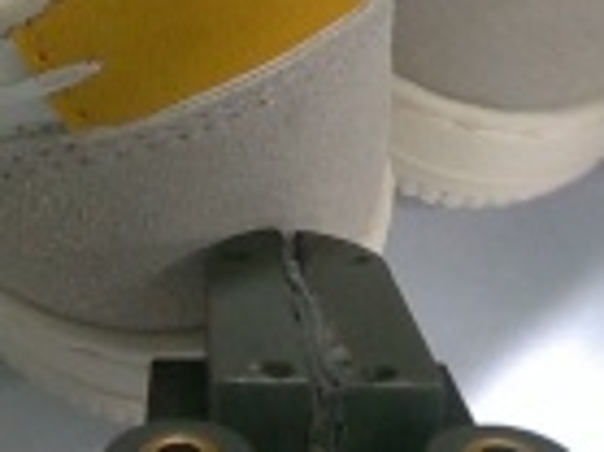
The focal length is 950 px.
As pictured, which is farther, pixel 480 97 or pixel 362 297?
pixel 480 97

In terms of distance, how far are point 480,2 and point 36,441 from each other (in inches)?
3.61

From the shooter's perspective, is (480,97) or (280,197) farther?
(480,97)

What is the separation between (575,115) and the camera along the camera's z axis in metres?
0.158

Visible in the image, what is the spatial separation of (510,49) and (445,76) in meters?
0.010

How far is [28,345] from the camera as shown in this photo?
123 millimetres

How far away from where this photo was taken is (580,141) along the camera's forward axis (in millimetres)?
162

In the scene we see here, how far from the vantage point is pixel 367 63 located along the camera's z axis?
0.102m

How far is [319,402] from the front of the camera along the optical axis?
8.1cm

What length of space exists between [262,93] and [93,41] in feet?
0.065

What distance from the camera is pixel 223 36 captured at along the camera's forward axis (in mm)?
102

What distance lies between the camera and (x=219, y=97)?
10.6 centimetres

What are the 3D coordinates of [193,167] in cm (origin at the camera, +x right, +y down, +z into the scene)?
(-1.2, -0.6, 10.3)

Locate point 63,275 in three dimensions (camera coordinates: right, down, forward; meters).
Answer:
(-0.028, 0.006, 0.108)

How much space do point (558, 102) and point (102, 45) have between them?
8.3 centimetres

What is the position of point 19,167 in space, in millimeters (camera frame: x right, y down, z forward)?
(-29, -6, 97)

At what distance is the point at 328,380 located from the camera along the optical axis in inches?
3.24

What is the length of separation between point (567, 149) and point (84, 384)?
0.088m

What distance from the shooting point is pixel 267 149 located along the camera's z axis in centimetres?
9.9
